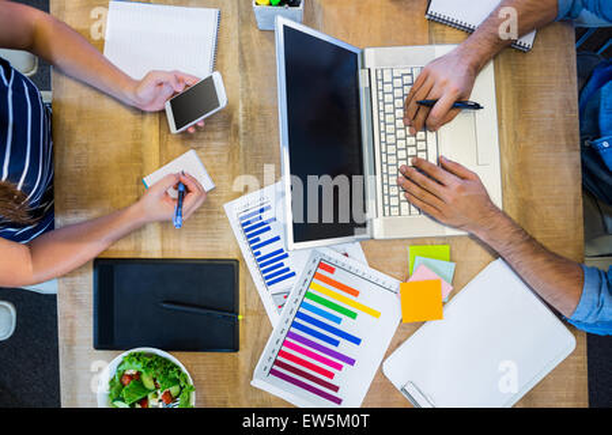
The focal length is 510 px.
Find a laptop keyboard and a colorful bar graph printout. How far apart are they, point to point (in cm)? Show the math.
Laptop keyboard: at (399, 137), depth ≈ 98.3 cm
Colorful bar graph printout: at (324, 335), depth ≈ 99.9 cm
Gap in the image plane ≈ 41.0 cm
Depth gap = 99.9 − 98.3 = 1.6 cm
Distance = √(gap in the image plane² + depth gap²) = √(41.0² + 1.6²) = 41.0 cm
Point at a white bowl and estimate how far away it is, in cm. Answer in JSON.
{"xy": [119, 360], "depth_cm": 93.9}
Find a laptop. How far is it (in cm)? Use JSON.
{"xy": [365, 139], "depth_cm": 94.5}
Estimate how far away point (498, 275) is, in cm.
99.4
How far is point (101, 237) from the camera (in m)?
0.975
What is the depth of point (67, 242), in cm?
97.6
